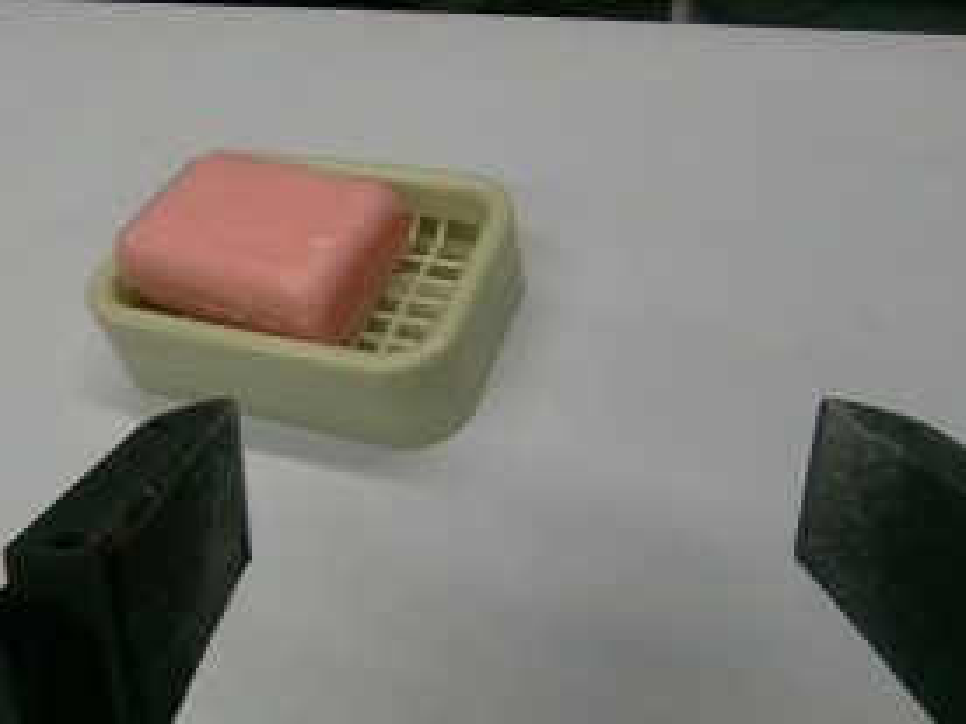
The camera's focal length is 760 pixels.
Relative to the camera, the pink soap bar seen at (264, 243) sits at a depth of 21.3cm.
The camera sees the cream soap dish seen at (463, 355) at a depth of 20.9cm.
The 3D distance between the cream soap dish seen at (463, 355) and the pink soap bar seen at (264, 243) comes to 6.4cm.
